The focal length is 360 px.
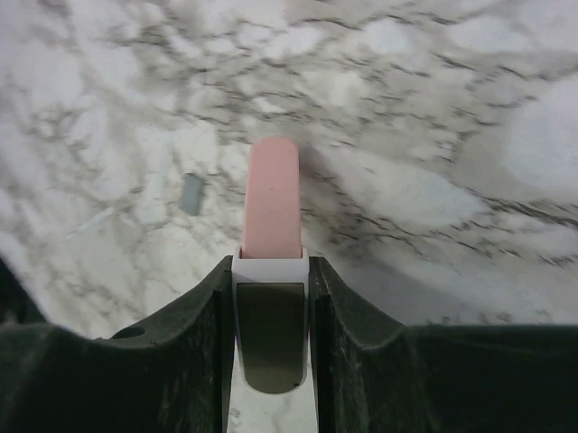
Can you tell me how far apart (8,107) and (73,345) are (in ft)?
1.49

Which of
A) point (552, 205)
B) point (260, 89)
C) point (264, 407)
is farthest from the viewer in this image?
point (260, 89)

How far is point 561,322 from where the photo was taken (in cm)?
12.5

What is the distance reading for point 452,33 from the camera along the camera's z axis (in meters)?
0.13

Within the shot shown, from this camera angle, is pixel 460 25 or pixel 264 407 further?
pixel 460 25

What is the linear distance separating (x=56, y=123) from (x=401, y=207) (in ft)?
1.03

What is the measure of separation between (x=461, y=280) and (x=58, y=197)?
1.126 ft

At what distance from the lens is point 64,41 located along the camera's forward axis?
0.29 metres

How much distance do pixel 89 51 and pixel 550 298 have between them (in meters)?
0.33

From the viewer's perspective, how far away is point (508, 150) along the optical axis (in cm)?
12.8

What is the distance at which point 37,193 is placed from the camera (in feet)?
1.16

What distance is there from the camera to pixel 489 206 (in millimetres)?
133

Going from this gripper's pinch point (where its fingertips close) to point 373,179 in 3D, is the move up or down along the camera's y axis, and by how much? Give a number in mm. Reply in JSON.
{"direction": "up", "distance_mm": 36}

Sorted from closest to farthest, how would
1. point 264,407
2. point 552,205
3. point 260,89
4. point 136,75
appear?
point 264,407 < point 552,205 < point 260,89 < point 136,75

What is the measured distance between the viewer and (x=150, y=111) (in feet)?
0.78

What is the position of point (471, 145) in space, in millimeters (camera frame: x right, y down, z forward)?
(69, -28, 134)

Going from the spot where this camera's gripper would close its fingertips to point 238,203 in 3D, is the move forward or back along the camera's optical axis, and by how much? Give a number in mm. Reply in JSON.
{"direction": "forward", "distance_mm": 54}

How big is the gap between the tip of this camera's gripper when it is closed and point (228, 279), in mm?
36

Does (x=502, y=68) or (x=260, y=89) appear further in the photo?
(x=260, y=89)

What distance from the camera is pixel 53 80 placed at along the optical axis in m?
0.31

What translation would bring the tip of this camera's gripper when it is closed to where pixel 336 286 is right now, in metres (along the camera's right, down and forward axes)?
(0.021, 0.003, -0.040)

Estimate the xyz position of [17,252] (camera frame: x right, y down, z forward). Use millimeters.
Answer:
(-311, 39, 399)

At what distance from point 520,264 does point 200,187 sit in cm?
17.1

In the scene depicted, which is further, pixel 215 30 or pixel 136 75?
pixel 136 75

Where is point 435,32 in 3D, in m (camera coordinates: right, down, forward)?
(0.056, -0.072, 0.137)

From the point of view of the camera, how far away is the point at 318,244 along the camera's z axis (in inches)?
6.96

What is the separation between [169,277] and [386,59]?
0.19m
